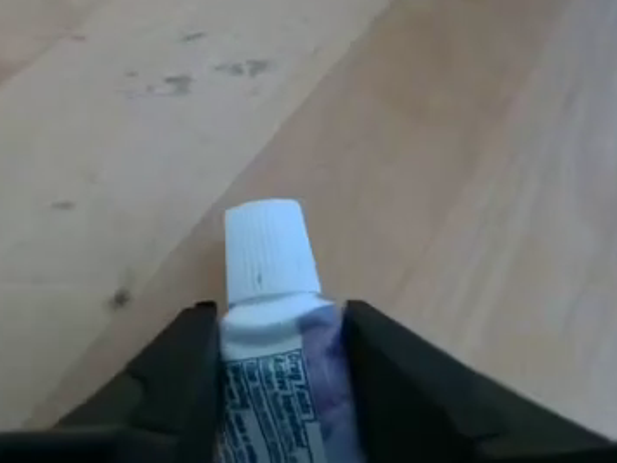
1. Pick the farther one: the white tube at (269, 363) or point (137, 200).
Point (137, 200)
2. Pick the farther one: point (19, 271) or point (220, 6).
Point (220, 6)
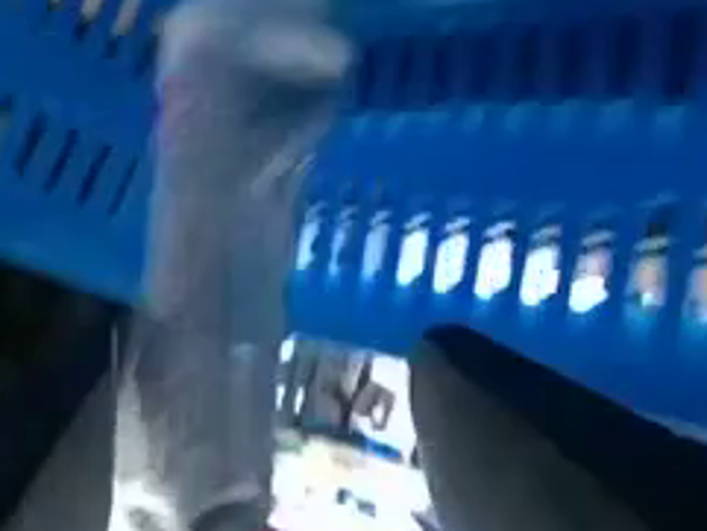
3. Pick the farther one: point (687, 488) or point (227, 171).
Point (227, 171)
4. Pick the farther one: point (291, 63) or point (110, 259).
Point (110, 259)
